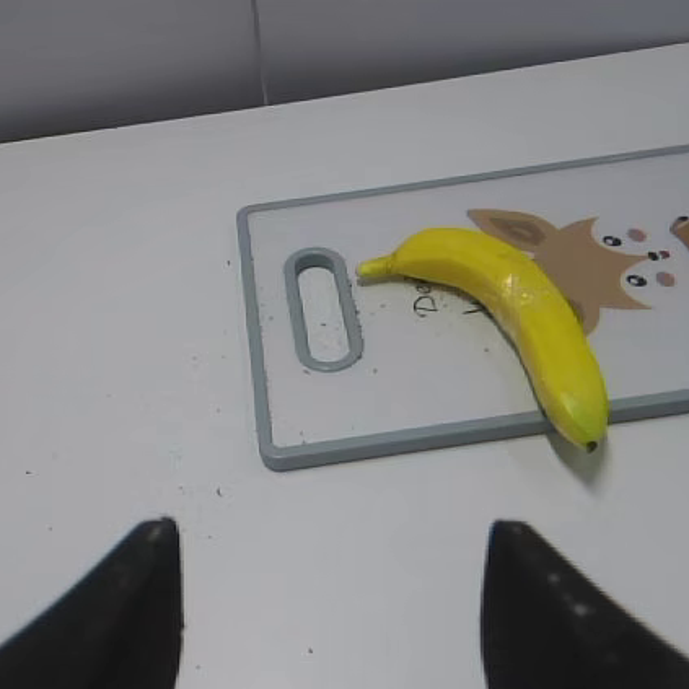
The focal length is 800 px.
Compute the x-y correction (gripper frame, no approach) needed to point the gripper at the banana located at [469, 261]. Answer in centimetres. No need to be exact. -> right 9, down 4
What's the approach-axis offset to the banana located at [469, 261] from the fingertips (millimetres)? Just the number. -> 369
